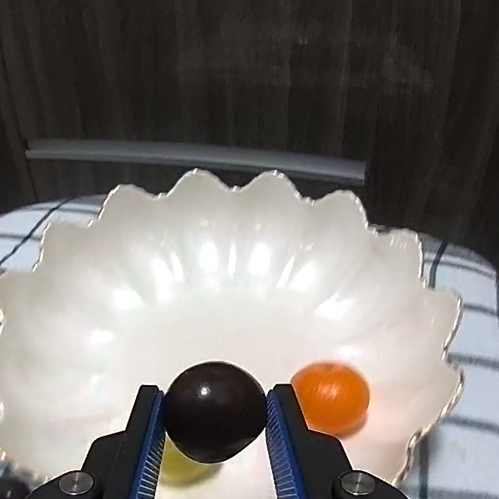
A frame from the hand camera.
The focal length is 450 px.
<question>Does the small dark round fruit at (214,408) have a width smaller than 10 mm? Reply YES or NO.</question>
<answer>NO</answer>
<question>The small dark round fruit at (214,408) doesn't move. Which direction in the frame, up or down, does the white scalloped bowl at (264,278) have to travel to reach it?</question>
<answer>down</answer>
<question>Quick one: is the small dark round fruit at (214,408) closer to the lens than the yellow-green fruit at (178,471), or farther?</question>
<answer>closer</answer>
